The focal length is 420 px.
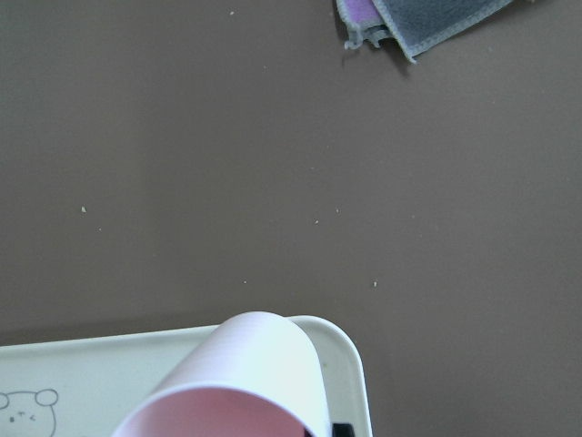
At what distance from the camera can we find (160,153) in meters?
0.29

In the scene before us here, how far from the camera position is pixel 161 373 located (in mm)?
285

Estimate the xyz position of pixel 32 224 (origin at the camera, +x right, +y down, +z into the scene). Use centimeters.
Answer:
(-19.0, 0.5, 30.8)

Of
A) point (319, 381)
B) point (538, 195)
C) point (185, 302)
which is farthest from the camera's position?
point (185, 302)

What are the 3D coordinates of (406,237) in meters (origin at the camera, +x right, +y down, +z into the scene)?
(0.071, 0.012, 0.261)

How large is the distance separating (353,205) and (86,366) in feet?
0.71

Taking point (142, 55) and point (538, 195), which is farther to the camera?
point (142, 55)

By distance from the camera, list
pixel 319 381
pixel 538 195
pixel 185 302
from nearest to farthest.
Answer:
pixel 319 381, pixel 538 195, pixel 185 302

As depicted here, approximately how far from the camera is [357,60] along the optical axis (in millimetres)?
267

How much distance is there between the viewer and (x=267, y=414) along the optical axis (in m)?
0.22

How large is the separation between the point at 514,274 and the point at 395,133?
0.11 metres

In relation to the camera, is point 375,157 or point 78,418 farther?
point 78,418

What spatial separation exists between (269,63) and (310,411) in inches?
8.53

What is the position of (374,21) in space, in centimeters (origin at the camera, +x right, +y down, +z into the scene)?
(5.0, -11.9, 25.6)

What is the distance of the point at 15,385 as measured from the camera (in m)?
0.30

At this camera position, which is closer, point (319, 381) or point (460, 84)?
point (319, 381)

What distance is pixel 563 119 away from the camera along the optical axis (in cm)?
24.6

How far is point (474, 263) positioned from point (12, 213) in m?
0.32

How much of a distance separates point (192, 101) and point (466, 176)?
18.4 centimetres

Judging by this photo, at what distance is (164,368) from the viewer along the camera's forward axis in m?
0.28

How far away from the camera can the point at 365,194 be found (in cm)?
26.5

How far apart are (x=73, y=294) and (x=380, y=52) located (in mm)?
268

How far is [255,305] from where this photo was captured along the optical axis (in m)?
0.28
